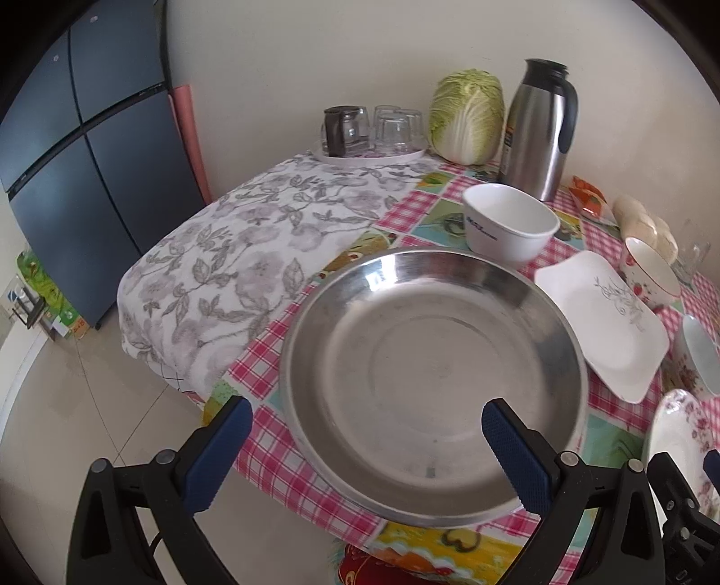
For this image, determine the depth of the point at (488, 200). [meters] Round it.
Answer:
0.31 meters
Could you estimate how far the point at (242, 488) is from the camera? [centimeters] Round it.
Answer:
53 centimeters
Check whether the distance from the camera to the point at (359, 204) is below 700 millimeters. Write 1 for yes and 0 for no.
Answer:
1
